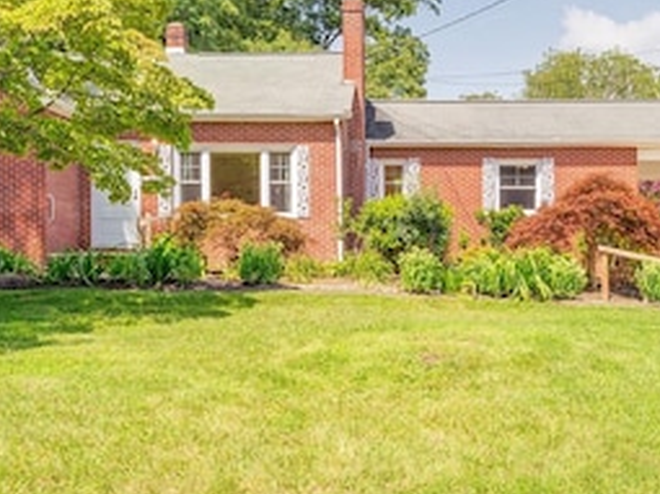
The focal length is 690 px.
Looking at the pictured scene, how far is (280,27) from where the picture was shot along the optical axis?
2777 cm

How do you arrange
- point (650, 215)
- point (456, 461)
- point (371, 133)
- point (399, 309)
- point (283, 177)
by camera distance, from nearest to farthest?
1. point (456, 461)
2. point (399, 309)
3. point (650, 215)
4. point (283, 177)
5. point (371, 133)

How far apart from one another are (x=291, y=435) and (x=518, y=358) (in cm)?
244

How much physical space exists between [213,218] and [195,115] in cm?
252

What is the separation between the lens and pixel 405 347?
6.01 metres

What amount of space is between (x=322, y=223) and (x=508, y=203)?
201 inches

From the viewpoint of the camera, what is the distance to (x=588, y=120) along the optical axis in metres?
17.7

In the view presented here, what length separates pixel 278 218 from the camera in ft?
43.4

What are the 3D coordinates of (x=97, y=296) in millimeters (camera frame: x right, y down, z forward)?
(-3215, 672, 9215)

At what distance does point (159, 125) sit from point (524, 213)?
413 inches

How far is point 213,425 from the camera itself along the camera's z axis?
419 cm

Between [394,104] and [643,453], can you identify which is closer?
[643,453]

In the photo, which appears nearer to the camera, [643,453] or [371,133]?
[643,453]

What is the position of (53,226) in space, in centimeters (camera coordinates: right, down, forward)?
(-542, -40, 1300)

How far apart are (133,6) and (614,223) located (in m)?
8.16

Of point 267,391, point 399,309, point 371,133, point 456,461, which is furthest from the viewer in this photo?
point 371,133

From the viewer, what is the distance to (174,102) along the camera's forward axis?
7298 mm

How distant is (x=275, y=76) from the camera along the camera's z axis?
16.2 m

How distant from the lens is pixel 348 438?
4.11 meters

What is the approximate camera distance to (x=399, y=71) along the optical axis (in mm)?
30083

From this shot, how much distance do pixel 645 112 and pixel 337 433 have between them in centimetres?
1647

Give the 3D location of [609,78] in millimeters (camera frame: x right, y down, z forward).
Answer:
(17547, -10763, 46321)

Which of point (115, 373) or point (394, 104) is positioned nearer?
point (115, 373)
